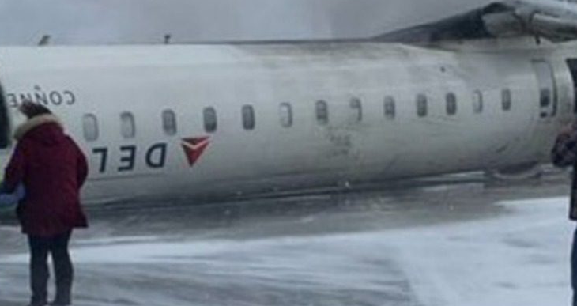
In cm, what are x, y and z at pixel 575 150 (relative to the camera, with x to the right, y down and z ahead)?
(195, -2, 1000)

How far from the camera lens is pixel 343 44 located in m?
22.7

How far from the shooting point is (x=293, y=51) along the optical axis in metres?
21.8

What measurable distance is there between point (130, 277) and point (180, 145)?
6.09 metres

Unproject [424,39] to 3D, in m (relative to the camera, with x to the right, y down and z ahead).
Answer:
(2.25, -1.87, 23.97)

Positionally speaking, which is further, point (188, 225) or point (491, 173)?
point (491, 173)

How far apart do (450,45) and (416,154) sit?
2276 millimetres

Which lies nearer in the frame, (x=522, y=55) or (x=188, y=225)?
(x=188, y=225)

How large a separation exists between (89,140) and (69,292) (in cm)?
714

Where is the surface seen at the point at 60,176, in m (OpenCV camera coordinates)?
(-1.87, 0.20, 11.74)

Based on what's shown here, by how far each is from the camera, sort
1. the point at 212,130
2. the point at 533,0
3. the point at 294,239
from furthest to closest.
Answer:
1. the point at 533,0
2. the point at 212,130
3. the point at 294,239

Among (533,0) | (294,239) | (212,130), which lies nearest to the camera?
(294,239)

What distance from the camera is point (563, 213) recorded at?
18.3 meters

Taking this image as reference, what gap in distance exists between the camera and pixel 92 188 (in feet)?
63.4

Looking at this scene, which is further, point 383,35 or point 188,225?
point 383,35

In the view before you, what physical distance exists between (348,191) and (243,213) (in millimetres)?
3424

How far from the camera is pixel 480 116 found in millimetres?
22908

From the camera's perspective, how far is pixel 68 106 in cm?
1877

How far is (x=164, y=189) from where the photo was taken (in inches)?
790

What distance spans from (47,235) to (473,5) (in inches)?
664

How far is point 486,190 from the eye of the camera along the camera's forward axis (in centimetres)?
2266

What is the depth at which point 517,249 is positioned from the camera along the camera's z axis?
15.1 metres

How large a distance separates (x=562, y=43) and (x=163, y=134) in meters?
8.01
